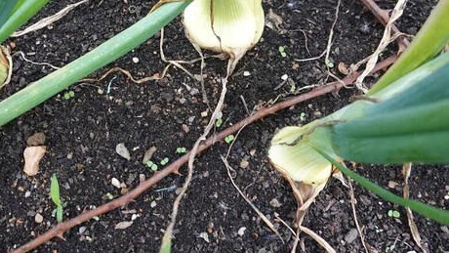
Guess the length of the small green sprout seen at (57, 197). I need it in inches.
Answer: 1.6 inches
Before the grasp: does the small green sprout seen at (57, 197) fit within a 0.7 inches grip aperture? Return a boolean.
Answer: true
